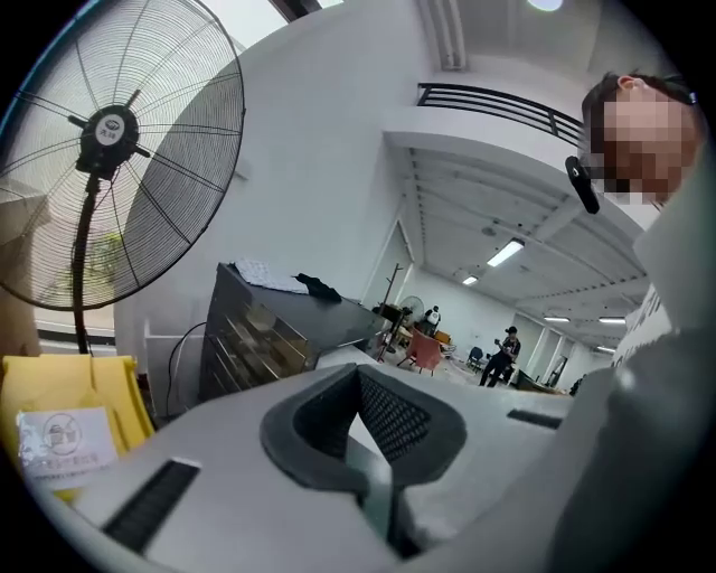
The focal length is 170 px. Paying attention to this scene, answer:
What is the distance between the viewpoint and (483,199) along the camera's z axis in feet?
5.811

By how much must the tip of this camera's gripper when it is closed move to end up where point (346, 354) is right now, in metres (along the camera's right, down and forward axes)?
(-0.034, 0.119, 0.279)

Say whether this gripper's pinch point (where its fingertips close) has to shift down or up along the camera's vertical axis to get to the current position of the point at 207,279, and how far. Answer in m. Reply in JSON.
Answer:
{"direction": "up", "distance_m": 0.071}

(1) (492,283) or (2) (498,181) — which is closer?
(2) (498,181)

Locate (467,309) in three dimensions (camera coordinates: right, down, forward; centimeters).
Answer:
(336.8, 81.5, 460.8)

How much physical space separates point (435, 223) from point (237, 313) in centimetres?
341.1

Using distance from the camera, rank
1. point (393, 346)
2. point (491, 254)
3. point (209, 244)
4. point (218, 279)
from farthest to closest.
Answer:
1. point (393, 346)
2. point (491, 254)
3. point (209, 244)
4. point (218, 279)

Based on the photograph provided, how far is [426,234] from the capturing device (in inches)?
142.04

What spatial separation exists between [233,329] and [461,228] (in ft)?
11.043

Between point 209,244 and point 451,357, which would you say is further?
point 451,357

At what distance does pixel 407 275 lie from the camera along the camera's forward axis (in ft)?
17.612

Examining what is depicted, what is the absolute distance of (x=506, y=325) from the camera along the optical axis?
4.096m

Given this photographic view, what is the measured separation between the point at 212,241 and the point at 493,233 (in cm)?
272.6

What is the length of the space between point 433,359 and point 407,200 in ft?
8.917

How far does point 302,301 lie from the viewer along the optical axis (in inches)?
20.14

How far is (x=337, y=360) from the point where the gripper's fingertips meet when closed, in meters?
0.263

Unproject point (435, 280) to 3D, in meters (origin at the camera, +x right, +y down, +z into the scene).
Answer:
(2.516, -0.082, 5.106)

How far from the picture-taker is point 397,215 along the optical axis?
2.371 metres

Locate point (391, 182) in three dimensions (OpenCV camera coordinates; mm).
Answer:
(407, -1198, 1830)

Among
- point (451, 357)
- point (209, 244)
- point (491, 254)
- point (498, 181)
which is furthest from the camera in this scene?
point (451, 357)

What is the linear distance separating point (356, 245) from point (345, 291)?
541 mm

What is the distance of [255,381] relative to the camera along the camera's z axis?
32.8cm

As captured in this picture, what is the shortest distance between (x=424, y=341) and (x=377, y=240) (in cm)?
194.1

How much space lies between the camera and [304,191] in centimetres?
95.8

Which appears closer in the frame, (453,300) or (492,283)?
(492,283)

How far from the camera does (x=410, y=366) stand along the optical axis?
10.436 ft

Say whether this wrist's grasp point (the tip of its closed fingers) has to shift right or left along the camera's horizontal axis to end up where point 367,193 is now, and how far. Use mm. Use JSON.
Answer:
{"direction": "right", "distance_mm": 94}
